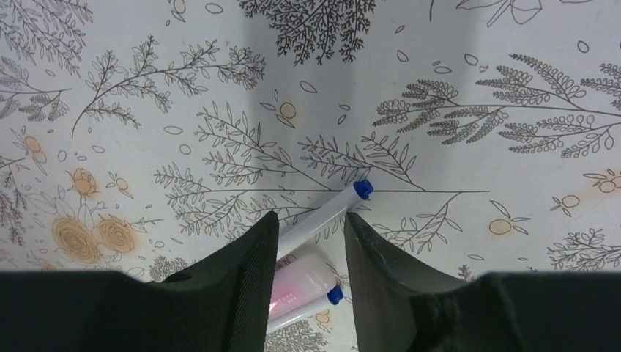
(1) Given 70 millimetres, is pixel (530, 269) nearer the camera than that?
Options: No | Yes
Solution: No
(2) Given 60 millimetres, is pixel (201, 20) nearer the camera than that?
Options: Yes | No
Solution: No
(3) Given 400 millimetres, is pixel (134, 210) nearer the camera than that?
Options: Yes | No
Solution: Yes
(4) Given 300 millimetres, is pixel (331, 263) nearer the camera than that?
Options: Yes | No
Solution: Yes
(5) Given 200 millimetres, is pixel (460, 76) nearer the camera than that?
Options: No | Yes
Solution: Yes
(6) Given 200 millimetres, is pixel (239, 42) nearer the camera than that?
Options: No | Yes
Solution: Yes
